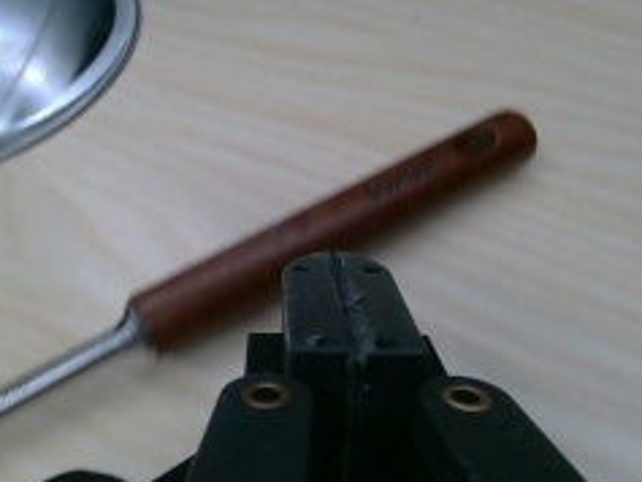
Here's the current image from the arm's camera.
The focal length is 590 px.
distance from camera to pixel (x=204, y=128):
19.6 centimeters
pixel (x=432, y=331) to pixel (x=478, y=55) dist:
11.1 centimeters
pixel (x=432, y=331) camera range:
15.6 centimeters
depth to pixel (x=543, y=20):
22.7 centimeters
